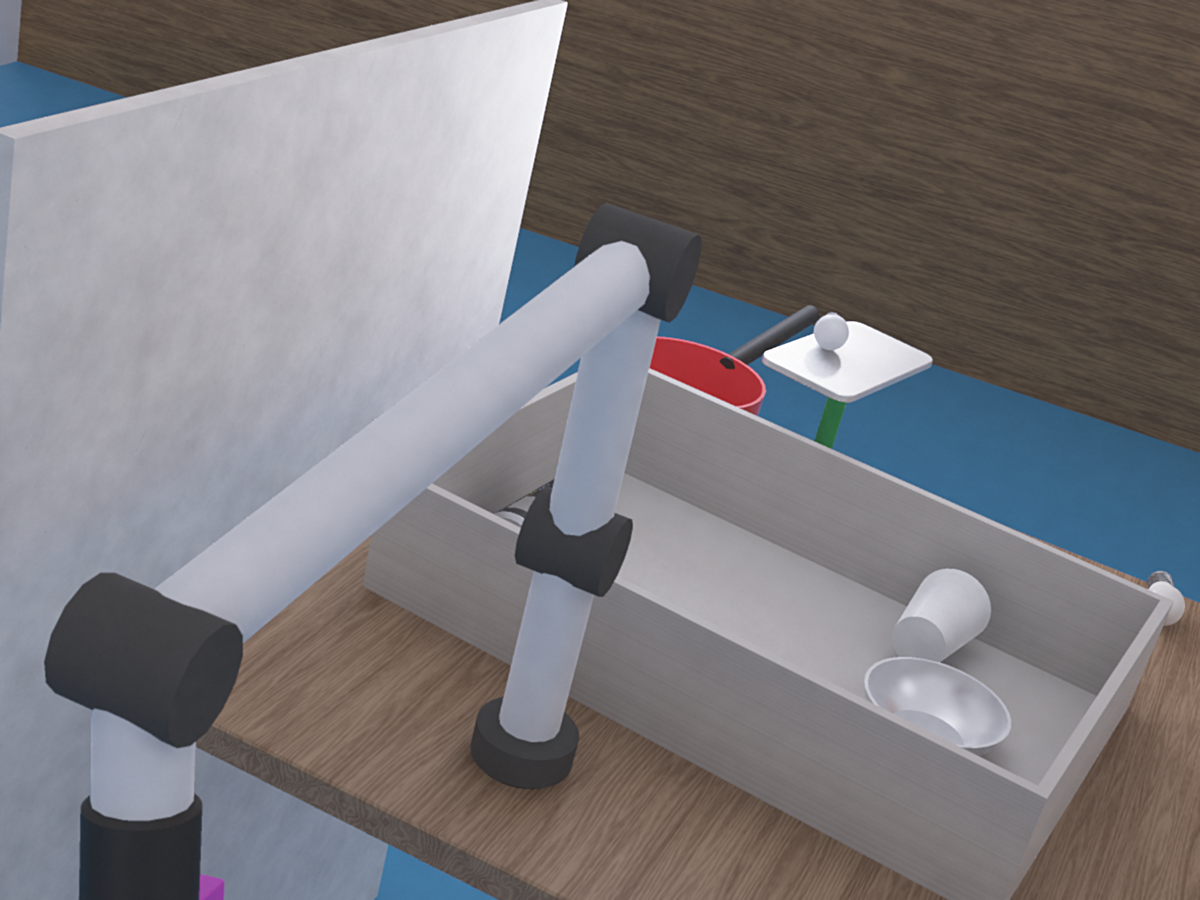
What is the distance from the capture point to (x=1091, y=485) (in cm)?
442.4

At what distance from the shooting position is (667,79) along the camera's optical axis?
4.88 metres

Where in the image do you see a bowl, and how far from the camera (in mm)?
[939,701], 1550 mm

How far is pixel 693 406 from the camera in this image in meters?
1.77

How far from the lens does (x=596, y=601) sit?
1.42 meters

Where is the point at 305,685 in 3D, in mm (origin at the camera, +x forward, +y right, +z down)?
(1392, -233, 187)

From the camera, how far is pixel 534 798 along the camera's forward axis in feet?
4.36

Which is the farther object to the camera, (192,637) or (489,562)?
(489,562)

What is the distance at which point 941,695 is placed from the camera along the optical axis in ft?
5.09

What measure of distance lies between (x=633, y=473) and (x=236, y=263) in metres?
0.50

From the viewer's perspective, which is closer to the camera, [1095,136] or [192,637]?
[192,637]

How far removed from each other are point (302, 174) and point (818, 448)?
0.56 metres

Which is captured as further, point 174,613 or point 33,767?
point 33,767

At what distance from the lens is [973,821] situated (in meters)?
1.30

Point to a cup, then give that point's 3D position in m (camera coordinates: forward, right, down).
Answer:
(942,616), at (1.587, 0.309, 0.150)

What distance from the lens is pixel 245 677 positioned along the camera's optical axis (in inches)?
54.49

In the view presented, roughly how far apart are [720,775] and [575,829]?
0.15 m

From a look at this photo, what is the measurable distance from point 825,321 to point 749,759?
1.918 feet

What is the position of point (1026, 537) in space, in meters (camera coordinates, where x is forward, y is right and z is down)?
(1.643, 0.399, 0.082)
